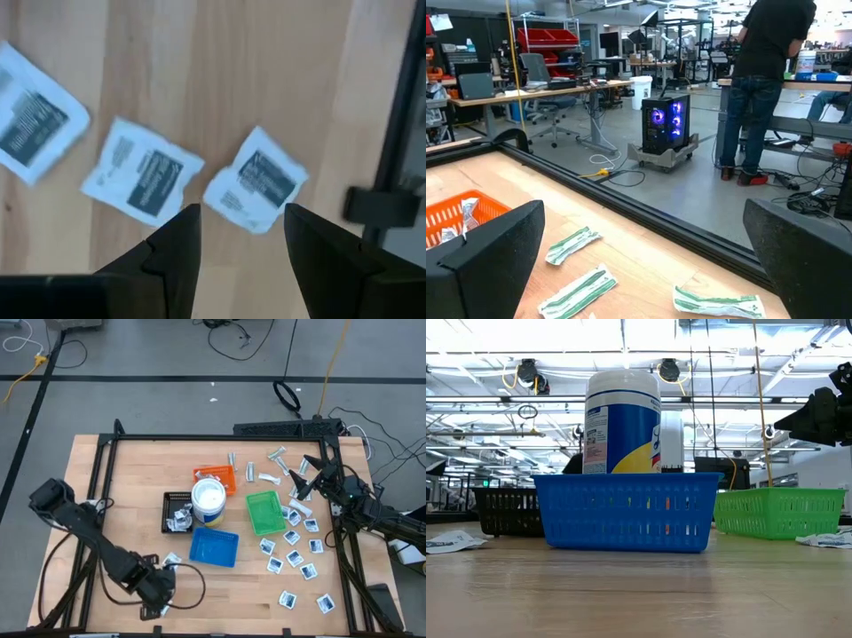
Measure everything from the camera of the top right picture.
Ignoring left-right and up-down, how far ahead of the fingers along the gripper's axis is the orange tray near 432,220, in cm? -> roughly 22.6 cm
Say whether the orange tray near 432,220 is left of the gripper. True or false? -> true
